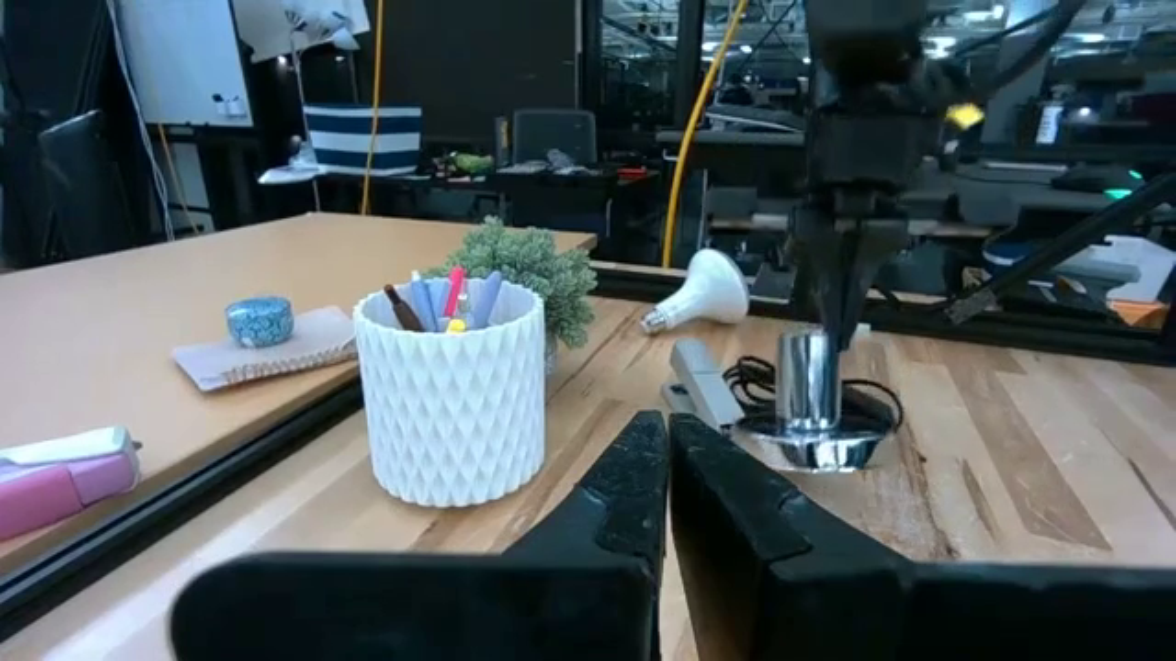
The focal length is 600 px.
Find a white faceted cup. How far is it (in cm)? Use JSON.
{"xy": [451, 397], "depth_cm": 34.1}
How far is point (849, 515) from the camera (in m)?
0.379
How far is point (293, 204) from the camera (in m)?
2.799
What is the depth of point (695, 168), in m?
1.112
